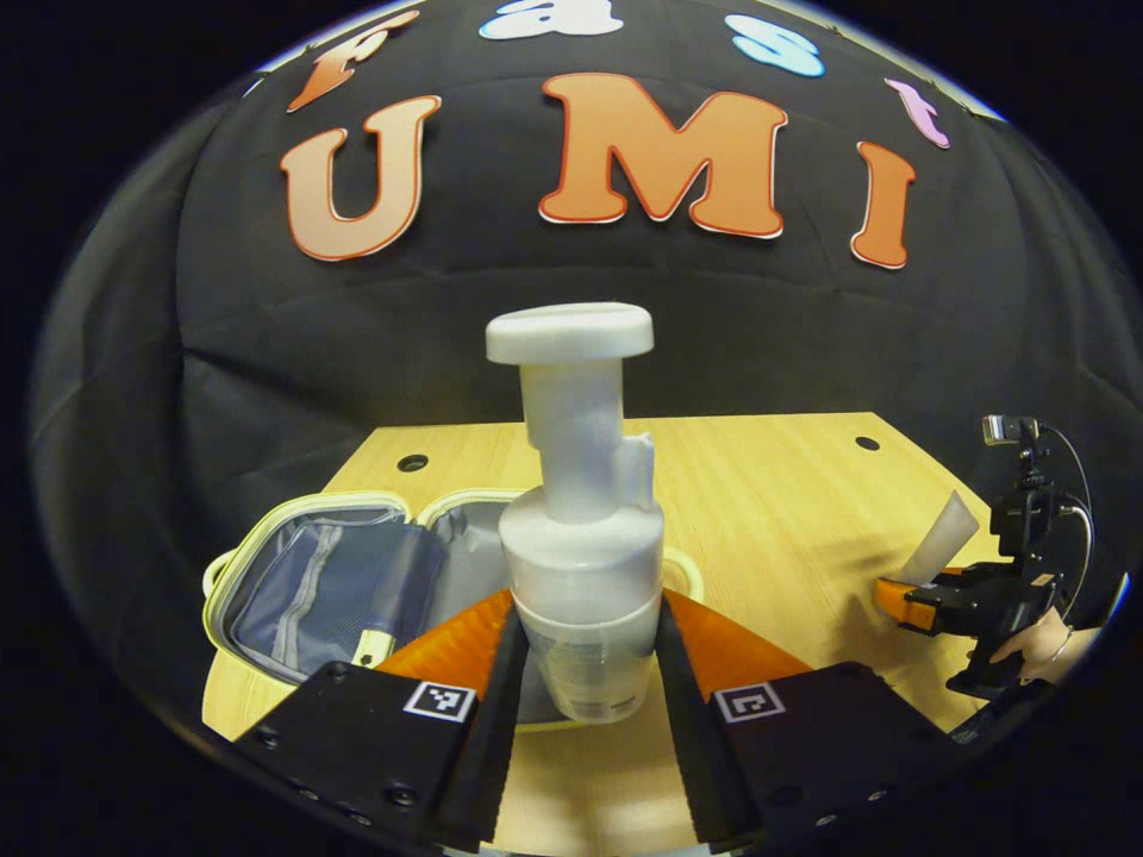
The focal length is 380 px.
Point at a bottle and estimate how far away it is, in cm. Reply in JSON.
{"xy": [579, 527], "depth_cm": 9.5}
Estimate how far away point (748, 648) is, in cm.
8.6
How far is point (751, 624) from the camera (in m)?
0.328
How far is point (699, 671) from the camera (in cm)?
7.8
